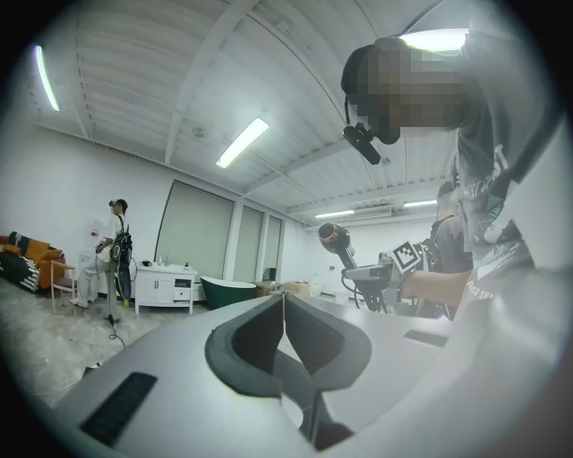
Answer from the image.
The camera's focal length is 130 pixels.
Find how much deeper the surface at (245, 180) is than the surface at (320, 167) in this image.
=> 0.57 metres.
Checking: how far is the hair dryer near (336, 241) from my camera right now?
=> 0.38 metres.
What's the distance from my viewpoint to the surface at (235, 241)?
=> 3.29 metres.
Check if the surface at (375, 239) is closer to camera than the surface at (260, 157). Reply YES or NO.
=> NO.
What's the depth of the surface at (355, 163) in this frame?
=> 2.14 metres.
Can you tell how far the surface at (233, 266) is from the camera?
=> 3.18 metres.
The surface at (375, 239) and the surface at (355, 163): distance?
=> 2.95 metres.
